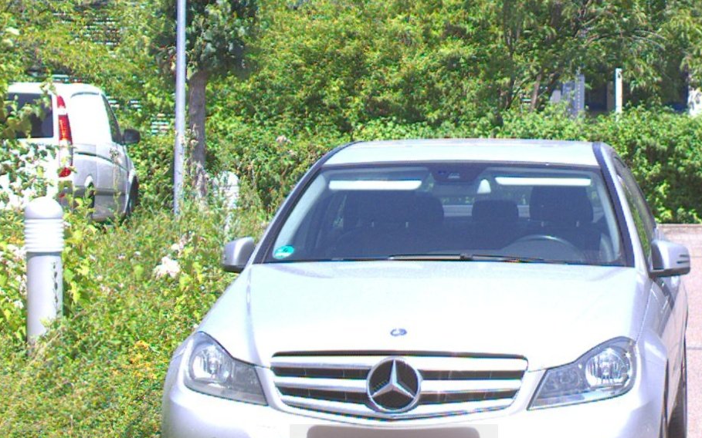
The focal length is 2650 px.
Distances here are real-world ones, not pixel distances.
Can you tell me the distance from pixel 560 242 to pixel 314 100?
957 inches

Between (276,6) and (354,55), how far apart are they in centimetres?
430

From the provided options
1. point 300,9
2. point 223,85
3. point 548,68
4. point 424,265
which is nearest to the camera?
point 424,265

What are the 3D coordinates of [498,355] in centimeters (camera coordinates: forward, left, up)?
(887, -49, -45)

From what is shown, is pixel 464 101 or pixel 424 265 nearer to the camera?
pixel 424 265

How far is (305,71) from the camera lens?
35668 millimetres

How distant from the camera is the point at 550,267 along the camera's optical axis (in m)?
9.91

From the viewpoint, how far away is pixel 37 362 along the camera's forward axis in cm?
1073

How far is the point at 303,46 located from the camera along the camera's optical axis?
36.4 m

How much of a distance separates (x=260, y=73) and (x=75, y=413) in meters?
22.2

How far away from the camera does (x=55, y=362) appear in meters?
10.7

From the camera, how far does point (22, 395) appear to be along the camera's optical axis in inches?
386

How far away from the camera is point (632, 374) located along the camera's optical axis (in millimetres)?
9061

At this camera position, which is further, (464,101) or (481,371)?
(464,101)

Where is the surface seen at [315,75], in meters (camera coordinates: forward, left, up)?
(35.29, 0.47, 1.90)

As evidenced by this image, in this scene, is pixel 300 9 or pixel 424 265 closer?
pixel 424 265

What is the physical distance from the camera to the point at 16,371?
1059 centimetres

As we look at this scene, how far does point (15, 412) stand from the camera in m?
9.52

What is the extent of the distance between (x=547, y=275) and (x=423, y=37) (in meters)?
25.3

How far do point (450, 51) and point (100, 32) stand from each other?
5.82m

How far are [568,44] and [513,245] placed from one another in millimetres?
24642

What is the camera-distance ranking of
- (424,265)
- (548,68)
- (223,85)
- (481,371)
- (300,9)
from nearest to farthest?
(481,371)
(424,265)
(223,85)
(548,68)
(300,9)

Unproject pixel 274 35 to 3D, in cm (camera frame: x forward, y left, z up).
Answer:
(3118, 90, 216)
